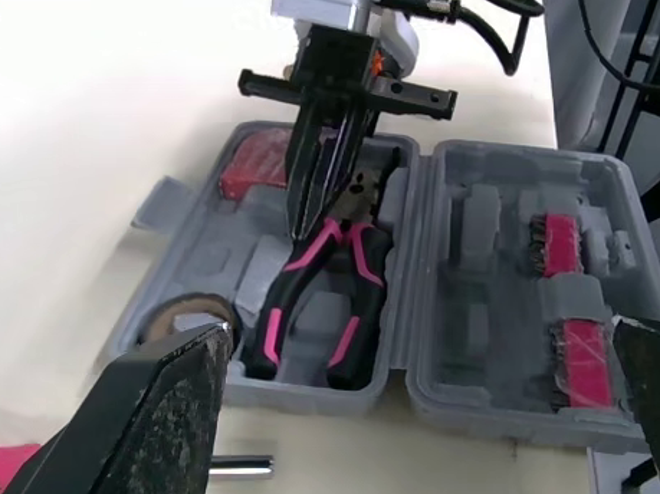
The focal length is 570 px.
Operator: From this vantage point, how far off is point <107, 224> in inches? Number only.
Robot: 13.1
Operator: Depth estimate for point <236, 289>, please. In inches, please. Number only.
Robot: 10.9
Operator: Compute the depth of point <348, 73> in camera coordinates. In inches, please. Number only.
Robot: 10.4
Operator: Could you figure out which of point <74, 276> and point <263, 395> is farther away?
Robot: point <74, 276>
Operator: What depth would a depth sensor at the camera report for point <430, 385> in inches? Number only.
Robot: 8.7
